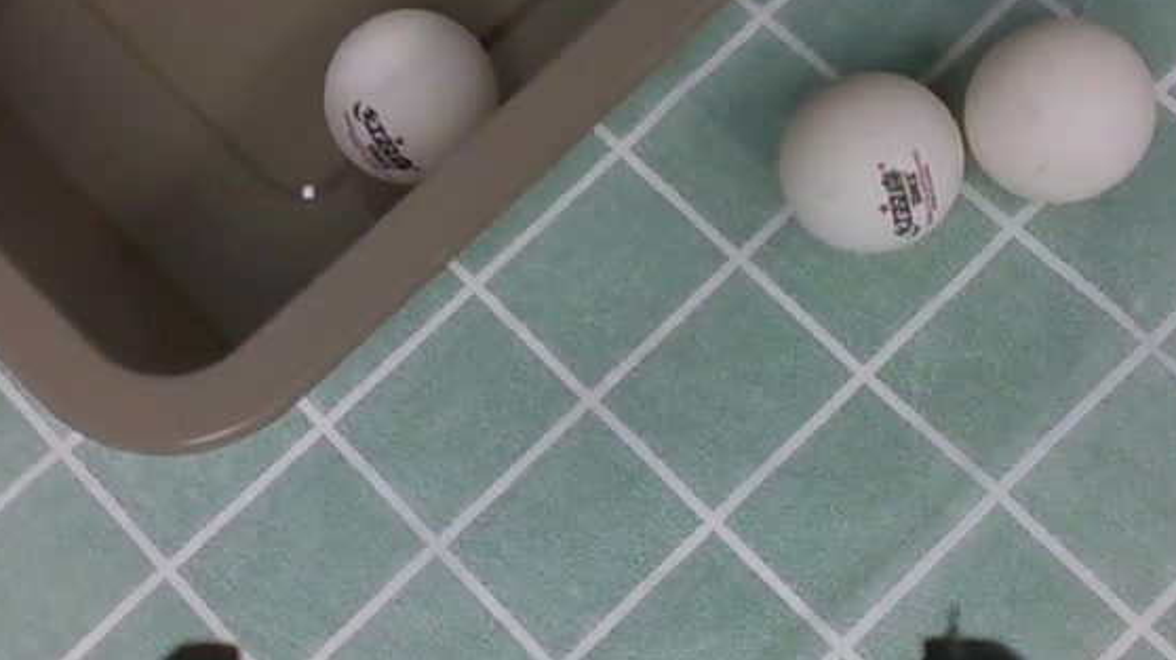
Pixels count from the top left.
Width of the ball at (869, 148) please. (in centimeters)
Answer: 4.0
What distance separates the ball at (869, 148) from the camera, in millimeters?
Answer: 406
